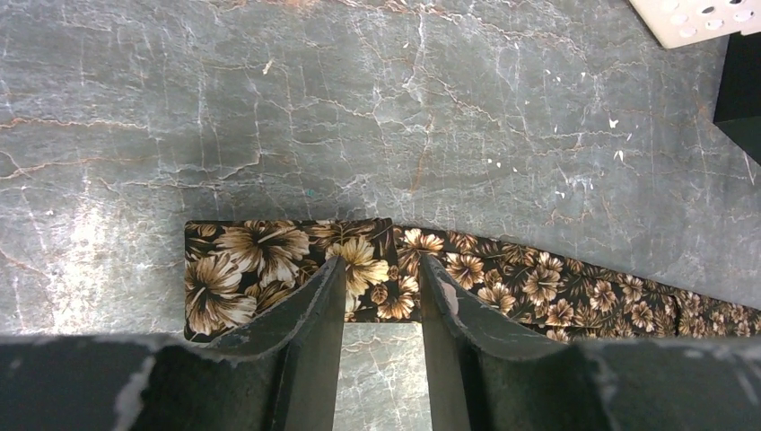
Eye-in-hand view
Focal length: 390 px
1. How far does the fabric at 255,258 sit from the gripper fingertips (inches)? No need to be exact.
My estimate: 2 in.
